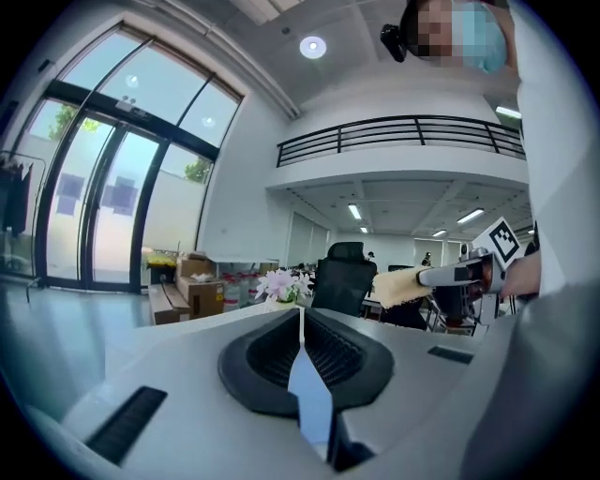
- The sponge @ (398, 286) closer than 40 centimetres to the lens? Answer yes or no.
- Yes.
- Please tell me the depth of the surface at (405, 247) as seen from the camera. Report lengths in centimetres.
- 495.2 centimetres.
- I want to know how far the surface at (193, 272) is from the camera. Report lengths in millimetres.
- 1622 millimetres.
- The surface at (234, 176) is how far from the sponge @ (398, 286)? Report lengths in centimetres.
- 294.9 centimetres.
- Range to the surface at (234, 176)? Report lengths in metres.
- 2.447 metres.
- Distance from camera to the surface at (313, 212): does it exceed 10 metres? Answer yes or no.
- No.
